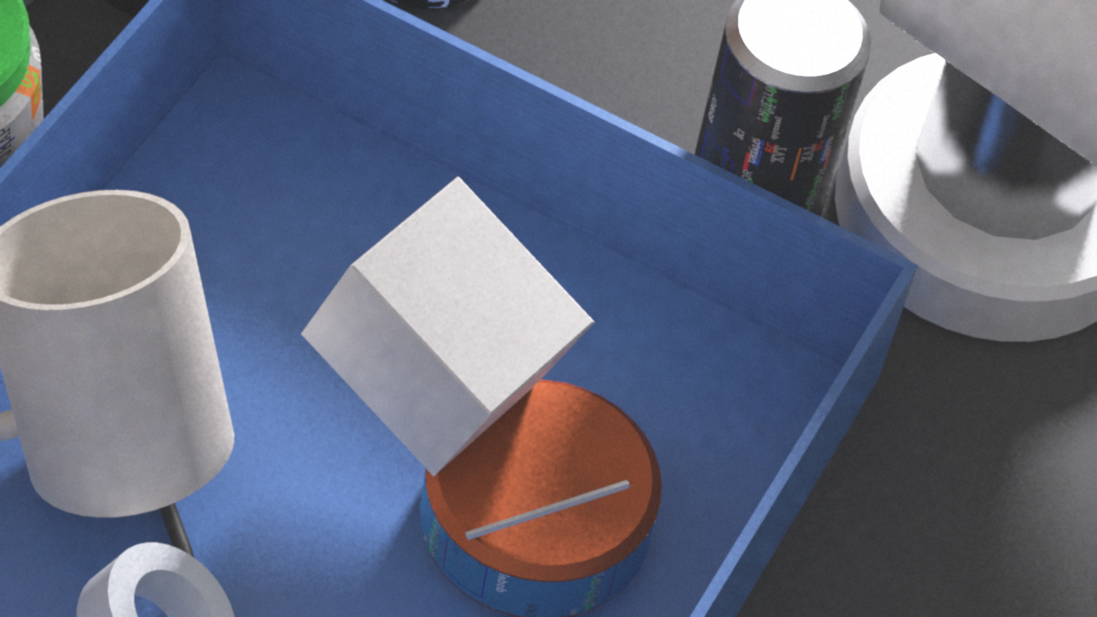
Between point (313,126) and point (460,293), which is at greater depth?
point (313,126)

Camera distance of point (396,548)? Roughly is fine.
107cm

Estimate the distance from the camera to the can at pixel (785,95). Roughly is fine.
105cm

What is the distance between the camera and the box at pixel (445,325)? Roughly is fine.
100cm

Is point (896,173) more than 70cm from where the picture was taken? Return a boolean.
true

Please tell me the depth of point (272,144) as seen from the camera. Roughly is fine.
117cm

